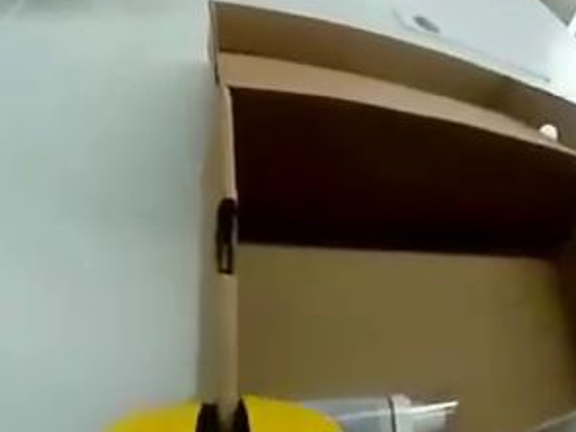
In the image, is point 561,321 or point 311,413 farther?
point 561,321

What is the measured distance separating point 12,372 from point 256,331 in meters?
0.126

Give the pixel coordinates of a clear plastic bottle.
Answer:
(389, 423)

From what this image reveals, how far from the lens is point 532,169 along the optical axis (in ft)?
0.768

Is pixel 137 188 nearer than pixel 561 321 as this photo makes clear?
Yes

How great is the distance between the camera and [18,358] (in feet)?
0.530

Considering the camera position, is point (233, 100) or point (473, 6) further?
point (473, 6)

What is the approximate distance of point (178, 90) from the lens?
0.296 m

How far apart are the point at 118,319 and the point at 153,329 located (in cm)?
1.9

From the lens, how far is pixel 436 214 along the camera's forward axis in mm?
255

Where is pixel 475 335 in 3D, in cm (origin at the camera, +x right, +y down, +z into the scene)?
(12.2, 7.4, 23.7)

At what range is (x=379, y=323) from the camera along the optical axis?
0.737 ft

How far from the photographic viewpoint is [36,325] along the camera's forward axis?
0.174 m

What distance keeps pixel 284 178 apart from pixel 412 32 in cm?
37.1

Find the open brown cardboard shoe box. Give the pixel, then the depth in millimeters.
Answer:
[424,319], 234 millimeters

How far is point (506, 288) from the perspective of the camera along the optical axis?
26.7 cm

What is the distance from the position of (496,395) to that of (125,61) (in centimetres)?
36.4

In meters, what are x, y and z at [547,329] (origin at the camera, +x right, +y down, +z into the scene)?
(0.199, 0.082, 0.257)

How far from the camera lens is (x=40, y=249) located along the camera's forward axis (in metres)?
0.197
